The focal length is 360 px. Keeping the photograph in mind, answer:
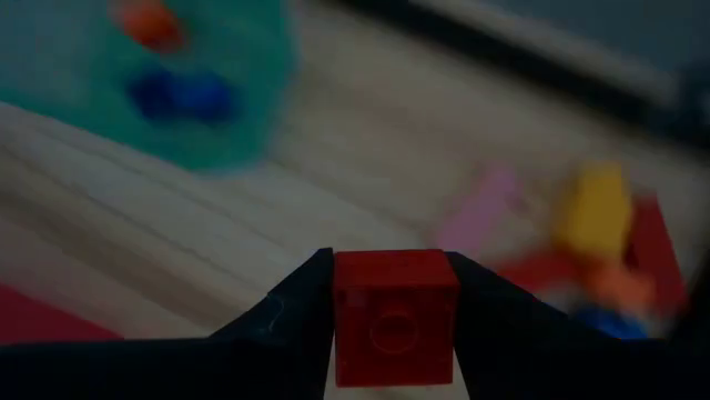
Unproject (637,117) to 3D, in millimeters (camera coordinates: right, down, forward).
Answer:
(191, -59, 246)

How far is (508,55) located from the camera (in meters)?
0.255

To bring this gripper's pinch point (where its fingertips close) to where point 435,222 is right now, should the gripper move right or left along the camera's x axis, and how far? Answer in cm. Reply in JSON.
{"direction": "right", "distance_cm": 4.6}

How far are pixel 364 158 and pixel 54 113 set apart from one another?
22.4cm

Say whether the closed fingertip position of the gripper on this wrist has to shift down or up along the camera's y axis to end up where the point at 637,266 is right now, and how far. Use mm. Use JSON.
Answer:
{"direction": "down", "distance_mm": 22}

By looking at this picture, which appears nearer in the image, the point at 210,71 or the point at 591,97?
the point at 591,97

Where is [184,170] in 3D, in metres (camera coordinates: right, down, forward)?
(-0.141, -0.026, 0.290)

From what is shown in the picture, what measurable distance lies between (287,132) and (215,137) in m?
0.058

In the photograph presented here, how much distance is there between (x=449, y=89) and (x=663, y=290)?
19.6cm

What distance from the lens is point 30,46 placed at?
302 mm

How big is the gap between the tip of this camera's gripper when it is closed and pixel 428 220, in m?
0.166

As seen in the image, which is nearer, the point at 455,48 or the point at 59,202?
the point at 455,48

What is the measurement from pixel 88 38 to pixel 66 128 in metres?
0.076

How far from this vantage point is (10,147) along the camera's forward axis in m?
0.305

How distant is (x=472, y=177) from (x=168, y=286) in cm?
25.5

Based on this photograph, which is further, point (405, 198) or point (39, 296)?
point (39, 296)

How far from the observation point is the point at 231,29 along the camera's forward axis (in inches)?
11.11

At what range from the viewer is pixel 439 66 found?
268 millimetres

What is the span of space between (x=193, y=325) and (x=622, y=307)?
0.311 m

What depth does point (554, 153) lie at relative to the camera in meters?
0.260

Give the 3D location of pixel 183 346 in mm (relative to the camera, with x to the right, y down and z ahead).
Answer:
(-17, 14, 35)

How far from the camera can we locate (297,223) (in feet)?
0.918

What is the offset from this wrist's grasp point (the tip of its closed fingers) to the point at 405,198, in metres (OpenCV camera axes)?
(0.024, -0.022, 0.162)

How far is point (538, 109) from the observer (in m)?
0.261

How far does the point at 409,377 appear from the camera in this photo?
9.1 cm
